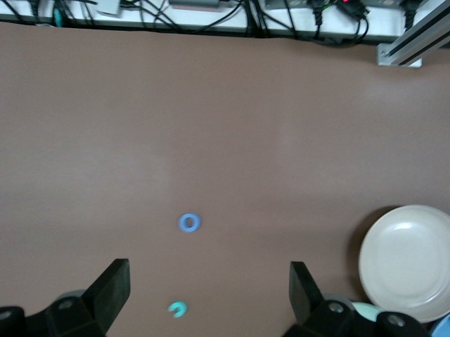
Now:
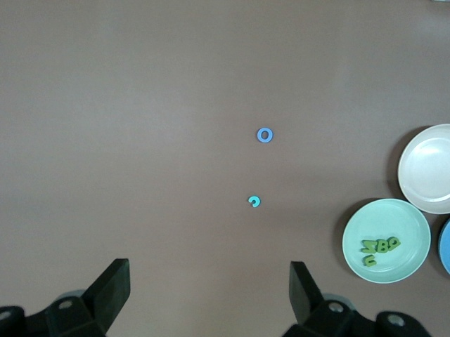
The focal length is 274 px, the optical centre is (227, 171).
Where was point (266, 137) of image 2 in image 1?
[191, 225]
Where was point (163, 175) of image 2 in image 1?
[58, 275]
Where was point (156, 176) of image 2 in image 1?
[48, 278]
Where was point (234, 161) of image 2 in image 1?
[151, 256]
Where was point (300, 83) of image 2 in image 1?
[232, 157]
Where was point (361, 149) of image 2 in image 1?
[313, 236]
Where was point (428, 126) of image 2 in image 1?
[392, 205]
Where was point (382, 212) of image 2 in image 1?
hidden
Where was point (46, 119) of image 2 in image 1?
out of view
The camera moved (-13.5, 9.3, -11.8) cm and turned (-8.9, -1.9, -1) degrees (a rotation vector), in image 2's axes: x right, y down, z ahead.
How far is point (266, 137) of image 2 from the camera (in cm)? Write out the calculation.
Same point in image 1: (191, 225)
Lens distortion: small
Corrected for the turn = (191, 225) rotated by (8.9, 1.9, 1) degrees = (200, 181)
Parallax in x = 200 - 266 = -66 px
Pixels from centre = 200 - 227 = -27 px
Depth = (focal length * move right - pixels from centre * move ahead) / parallax = (274 * (-13.5) - (-27) * (-11.8)) / (-66) = (-3699 - 318.6) / (-66) = -4017.6 / (-66) = 60.9 cm
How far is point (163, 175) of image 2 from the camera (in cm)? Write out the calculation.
Same point in image 1: (58, 275)
Lens distortion: small
Corrected for the turn = (58, 275) rotated by (8.9, 1.9, 1) degrees = (76, 225)
Parallax in x = 76 - 163 = -87 px
Pixels from centre = 76 - 227 = -151 px
Depth = (focal length * move right - pixels from centre * move ahead) / parallax = (274 * (-13.5) - (-151) * (-11.8)) / (-87) = (-3699 - 1781.8) / (-87) = -5480.8 / (-87) = 63.0 cm
